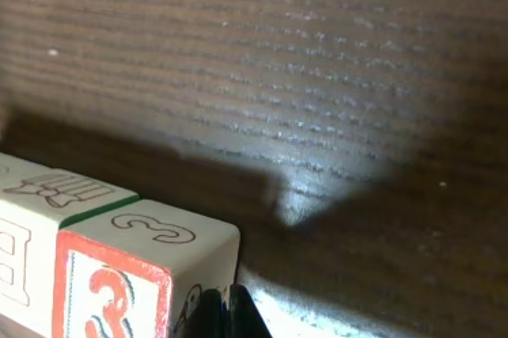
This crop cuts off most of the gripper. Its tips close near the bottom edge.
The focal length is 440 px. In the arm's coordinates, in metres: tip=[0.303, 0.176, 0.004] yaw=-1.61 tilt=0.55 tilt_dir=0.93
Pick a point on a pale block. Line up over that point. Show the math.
Pale block: pixel (144, 254)
Spot straight below the gripper: (244, 296)
Offset right in the image ≈ -0.009 m
Offset up in the image ≈ 0.019 m
Image right, in the arm's axes = (cos(yaw), sin(yaw)) = (cos(-1.61), sin(-1.61)) = (-0.039, -0.999)
Image up, in the arm's axes = (-sin(yaw), cos(yaw)) = (0.999, -0.039)
Move = offset right × image right + offset up × image up = -0.009 × (-0.039, -0.999) + 0.019 × (0.999, -0.039) = (0.019, 0.008) m
New position = tip + move = (0.303, 0.176) + (0.019, 0.008) = (0.322, 0.184) m
Length of the move = √(0.019² + 0.008²) = 0.021 m
Lined up before moving (within 0.02 m)? 0.021 ≥ 0.02, so no
